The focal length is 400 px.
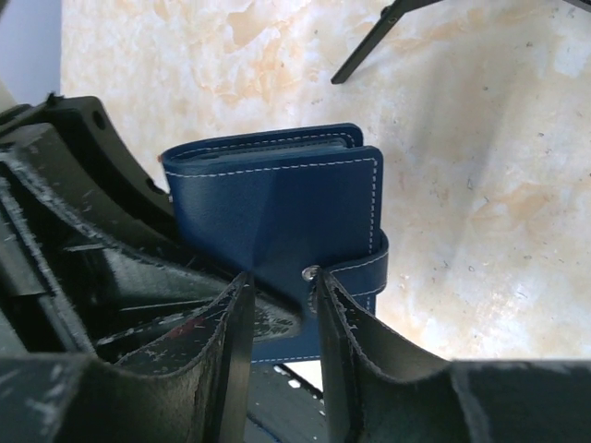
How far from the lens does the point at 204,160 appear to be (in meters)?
0.139

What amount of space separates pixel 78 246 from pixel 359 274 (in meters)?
0.098

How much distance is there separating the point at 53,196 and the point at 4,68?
1.711ft

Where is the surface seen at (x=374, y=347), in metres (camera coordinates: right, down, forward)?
(0.016, 0.025, 0.079)

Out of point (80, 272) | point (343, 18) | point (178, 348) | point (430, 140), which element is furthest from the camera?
point (343, 18)

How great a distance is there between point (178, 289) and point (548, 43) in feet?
0.652

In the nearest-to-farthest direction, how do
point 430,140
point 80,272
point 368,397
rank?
1. point 368,397
2. point 80,272
3. point 430,140

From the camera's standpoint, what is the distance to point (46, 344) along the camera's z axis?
13.9cm

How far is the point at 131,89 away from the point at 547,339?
41.0 centimetres

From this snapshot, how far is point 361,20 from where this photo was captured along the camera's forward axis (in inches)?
9.52

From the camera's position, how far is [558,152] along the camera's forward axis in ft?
0.615

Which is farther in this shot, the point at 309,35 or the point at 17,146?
the point at 309,35

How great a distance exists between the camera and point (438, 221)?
0.227 m

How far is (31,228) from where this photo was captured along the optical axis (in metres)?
0.119

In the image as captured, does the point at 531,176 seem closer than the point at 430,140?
Yes

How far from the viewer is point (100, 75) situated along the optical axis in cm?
44.2

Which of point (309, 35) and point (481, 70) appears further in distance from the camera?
point (309, 35)

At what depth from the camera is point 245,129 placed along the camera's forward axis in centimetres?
31.4

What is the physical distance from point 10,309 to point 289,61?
0.738 ft

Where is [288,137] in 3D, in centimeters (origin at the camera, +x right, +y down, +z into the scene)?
(-0.2, -3.0, 14.3)

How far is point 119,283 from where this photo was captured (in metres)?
0.149

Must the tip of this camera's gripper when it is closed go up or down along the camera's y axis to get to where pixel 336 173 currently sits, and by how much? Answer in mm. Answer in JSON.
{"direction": "up", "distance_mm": 37}

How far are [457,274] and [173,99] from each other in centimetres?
28.6

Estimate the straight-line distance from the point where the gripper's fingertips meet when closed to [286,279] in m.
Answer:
0.006

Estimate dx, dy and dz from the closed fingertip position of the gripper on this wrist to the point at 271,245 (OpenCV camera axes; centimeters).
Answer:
(-0.5, -1.3, -0.2)

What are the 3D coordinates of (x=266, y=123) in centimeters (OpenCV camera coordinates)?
(-2.2, -7.3, 29.9)

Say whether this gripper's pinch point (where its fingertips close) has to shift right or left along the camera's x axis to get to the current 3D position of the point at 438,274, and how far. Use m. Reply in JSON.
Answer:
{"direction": "right", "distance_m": 0.086}
